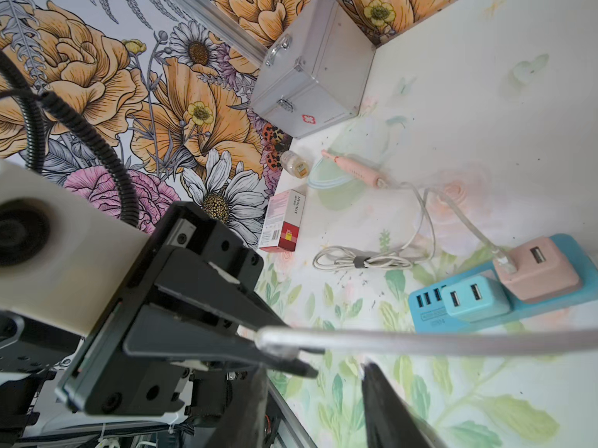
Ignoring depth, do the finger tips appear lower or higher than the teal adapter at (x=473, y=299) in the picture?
The finger tips are lower in the picture.
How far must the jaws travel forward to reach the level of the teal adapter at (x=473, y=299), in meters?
About 0.109 meters, forward only.
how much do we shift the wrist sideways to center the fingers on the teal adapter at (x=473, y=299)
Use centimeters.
For the teal adapter at (x=473, y=299): 13.2 centimeters to the right.
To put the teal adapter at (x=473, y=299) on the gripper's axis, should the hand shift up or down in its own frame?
In the tool frame, pointing straight at the teal adapter at (x=473, y=299) requires the gripper to move down.
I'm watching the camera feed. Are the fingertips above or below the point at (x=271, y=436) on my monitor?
In the 2D image, the fingertips are above the point at (x=271, y=436).
